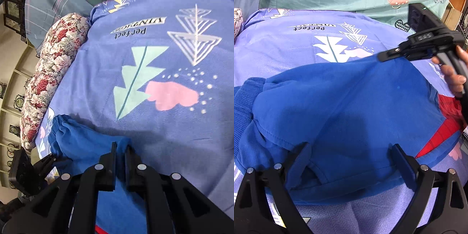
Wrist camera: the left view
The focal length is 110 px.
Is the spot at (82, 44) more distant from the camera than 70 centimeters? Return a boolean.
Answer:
false
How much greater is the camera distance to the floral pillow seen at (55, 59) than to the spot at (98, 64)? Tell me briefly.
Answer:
Just about 12.8 centimeters.
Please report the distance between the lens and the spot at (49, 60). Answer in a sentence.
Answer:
I'd say 41.3 centimeters.
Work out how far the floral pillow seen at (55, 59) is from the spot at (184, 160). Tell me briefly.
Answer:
Around 57.9 centimeters, point to point.
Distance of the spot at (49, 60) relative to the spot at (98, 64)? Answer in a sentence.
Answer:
It comes to 32.6 centimeters.
